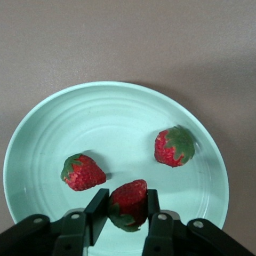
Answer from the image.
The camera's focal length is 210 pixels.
Could you estimate how far the plate seen at (x=37, y=144) is from the camera? (Unit: millimeters) Roughly is fine. Just the number.
197
Which is closest to the camera between the surface at (x=37, y=225) and the surface at (x=241, y=95)?
surface at (x=37, y=225)
What's the distance between the surface at (x=37, y=225) and the plate seen at (x=37, y=144)? (Unit: millimeters) Roughly is fine. Just the number.
102
Looking at this photo, is the surface at (x=24, y=176) farther from the camera than the surface at (x=244, y=129)? (yes/no)
yes
What's the depth to the surface at (x=79, y=47)? (Unit: millimeters) Roughly is fine. Just the number.
182
For my depth test, please say which of the surface at (x=28, y=197) and the surface at (x=141, y=77) is the farther object.
surface at (x=28, y=197)
Say how far the surface at (x=241, y=95) is from the surface at (x=79, y=47). (Unit: millimeters) Roughly is fine. Just the number.
145
